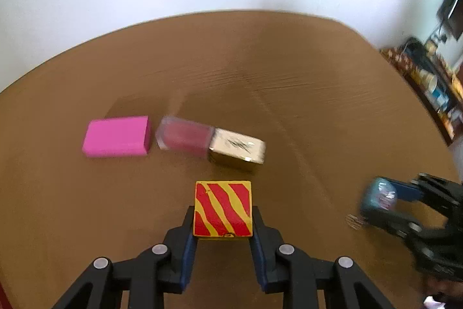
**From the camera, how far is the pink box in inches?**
~5.9 inches

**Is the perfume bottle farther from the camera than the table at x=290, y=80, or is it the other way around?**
The table

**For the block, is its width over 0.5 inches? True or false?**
True

